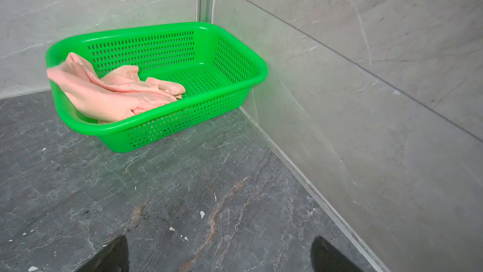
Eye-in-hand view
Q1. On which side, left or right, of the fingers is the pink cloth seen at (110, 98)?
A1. Left.

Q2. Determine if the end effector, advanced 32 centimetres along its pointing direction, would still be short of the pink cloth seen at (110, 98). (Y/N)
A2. N.

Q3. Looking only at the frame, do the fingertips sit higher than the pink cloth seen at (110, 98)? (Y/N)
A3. N.

